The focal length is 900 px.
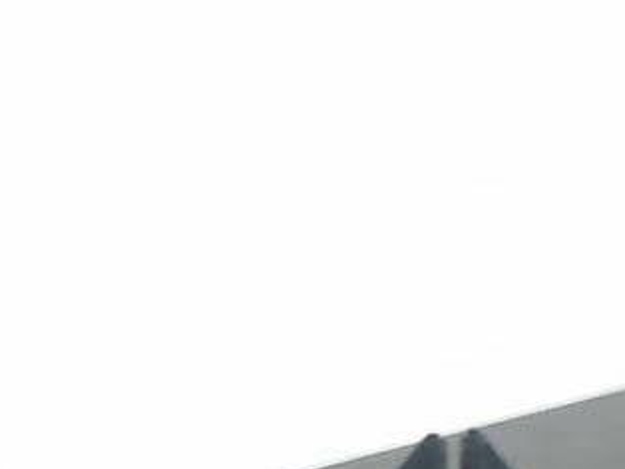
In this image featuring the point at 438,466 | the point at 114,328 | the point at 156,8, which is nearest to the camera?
the point at 438,466

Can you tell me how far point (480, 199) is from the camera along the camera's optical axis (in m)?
0.773

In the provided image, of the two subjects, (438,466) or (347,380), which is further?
(347,380)

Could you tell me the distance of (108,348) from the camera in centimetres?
77.3

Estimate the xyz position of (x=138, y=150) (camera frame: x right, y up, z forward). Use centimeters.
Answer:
(-13.3, 6.6, 73.7)

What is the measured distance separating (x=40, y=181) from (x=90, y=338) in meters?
0.132

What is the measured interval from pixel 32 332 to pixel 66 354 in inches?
1.22

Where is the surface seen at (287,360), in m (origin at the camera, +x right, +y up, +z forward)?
(-0.021, -0.109, 0.793)

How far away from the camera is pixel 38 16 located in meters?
0.708

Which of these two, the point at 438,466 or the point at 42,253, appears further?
the point at 42,253

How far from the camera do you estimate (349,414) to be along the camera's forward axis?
0.813 meters

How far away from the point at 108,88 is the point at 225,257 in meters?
0.159

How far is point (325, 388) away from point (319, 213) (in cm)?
15.9

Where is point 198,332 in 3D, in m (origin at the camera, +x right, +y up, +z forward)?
(-0.094, -0.082, 0.778)

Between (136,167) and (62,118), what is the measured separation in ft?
0.208

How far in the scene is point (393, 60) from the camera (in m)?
0.738

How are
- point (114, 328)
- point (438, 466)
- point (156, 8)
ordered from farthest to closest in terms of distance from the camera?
1. point (114, 328)
2. point (156, 8)
3. point (438, 466)

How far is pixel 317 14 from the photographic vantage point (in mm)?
724

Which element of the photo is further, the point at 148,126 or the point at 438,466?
the point at 148,126

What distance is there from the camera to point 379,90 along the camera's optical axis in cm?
74.3

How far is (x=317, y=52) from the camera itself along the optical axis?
0.731 meters

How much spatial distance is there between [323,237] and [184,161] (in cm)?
12.7

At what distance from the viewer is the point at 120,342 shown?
0.773 meters
